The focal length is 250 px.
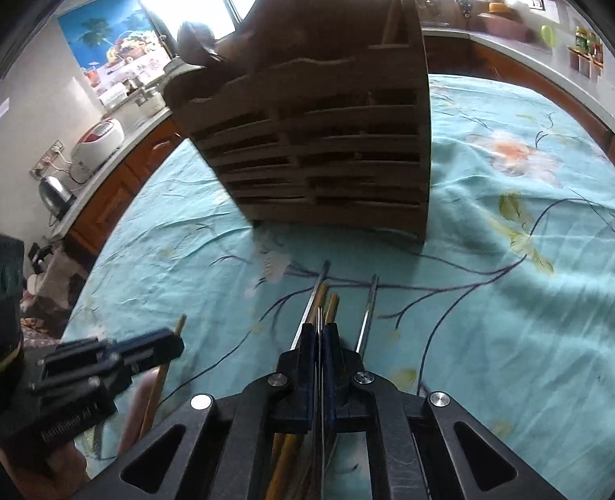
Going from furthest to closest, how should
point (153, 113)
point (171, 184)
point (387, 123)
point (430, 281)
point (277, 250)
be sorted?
point (153, 113)
point (171, 184)
point (277, 250)
point (430, 281)
point (387, 123)

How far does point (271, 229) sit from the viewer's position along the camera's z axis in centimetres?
17.9

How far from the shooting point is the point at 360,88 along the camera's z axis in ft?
0.257

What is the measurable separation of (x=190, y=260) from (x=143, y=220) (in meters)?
0.160

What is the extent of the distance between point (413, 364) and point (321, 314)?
54mm

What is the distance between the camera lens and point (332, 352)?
3.39 inches

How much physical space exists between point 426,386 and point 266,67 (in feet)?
0.510

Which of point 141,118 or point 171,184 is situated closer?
point 171,184

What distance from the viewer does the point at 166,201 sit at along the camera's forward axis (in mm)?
287

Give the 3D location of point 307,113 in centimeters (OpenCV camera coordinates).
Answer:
(0.0, -6.0, 9.6)

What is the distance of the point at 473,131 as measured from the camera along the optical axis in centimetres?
18.4

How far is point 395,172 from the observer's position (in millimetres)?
106

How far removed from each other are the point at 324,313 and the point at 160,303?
14.1 centimetres

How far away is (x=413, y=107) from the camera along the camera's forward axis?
76mm

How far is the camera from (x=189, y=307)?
0.532 feet

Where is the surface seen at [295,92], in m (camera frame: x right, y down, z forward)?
(-0.005, -0.067, 0.088)

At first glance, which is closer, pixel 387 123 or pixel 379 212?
pixel 387 123

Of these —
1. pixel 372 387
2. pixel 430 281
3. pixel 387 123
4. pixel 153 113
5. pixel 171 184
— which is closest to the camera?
pixel 372 387

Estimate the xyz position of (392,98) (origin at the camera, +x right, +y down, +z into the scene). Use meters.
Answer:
(0.031, -0.058, 0.077)

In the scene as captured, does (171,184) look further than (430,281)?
Yes

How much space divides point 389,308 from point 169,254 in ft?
0.649

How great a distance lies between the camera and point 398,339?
0.352 ft

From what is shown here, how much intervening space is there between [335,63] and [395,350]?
0.413ft
